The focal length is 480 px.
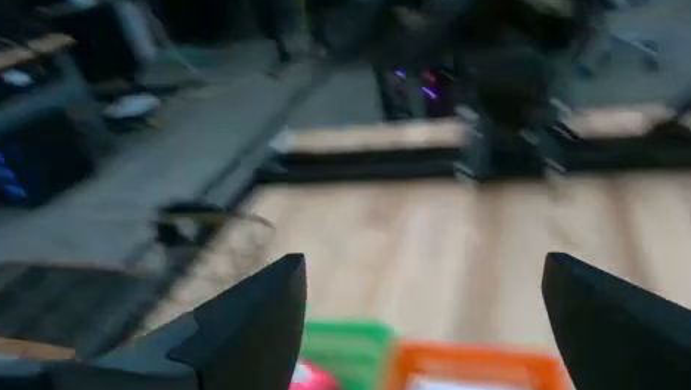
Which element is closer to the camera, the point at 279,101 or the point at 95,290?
the point at 95,290

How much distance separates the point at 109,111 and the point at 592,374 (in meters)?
4.650

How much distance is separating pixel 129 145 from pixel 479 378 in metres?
4.113

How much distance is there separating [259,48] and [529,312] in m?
5.389

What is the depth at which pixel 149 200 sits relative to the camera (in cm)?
298.1

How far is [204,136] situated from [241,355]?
3876 mm

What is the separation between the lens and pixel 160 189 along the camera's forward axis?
10.098ft

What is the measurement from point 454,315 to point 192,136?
144.76 inches

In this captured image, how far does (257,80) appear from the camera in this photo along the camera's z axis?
4.903 metres

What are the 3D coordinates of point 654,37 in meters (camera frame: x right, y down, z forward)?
(2.241, -1.141, 3.258)

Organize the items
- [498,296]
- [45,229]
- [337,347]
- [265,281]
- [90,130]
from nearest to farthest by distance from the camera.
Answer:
[265,281] → [337,347] → [498,296] → [45,229] → [90,130]

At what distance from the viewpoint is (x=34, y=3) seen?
3780 millimetres

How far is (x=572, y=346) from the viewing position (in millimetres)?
90

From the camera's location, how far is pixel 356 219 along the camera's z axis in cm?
60.8

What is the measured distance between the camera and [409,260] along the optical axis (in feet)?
1.680

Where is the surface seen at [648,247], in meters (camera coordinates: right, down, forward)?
(0.296, 0.051, 0.441)

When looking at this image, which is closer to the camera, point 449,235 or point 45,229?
point 449,235

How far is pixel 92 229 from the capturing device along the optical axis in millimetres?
2797

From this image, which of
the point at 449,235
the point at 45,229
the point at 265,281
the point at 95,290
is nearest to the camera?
the point at 265,281

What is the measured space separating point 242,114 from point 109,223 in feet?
5.148

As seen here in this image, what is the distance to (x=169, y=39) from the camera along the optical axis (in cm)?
531.4

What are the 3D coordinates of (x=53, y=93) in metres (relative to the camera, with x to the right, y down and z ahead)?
(-2.034, -0.710, 3.503)

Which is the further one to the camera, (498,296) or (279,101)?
(279,101)
